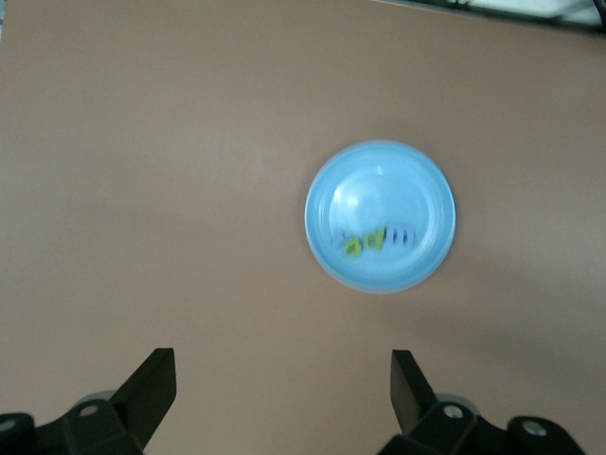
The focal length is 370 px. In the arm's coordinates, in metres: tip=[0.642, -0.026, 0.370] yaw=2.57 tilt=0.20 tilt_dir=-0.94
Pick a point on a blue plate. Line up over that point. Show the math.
Blue plate: at (380, 206)
Spot straight below the gripper: (347, 271)
Error right in the image ≈ 0.045 m
Error up in the image ≈ 0.091 m
Image right, in the arm's axes = (cos(yaw), sin(yaw)) = (cos(2.57), sin(2.57)) = (-0.841, 0.541)
Image up, in the arm's axes = (-sin(yaw), cos(yaw)) = (-0.541, -0.841)
Move = error right × image right + error up × image up = 0.045 × (-0.841, 0.541) + 0.091 × (-0.541, -0.841) = (-0.087, -0.052) m
Goal = tip + move = (0.642, -0.026) + (-0.087, -0.052) = (0.555, -0.078) m
Length of the move = √((-0.087)² + (-0.052)²) = 0.101 m
Lined up before the move (within 0.02 m)? 0.101 ≥ 0.02, so no
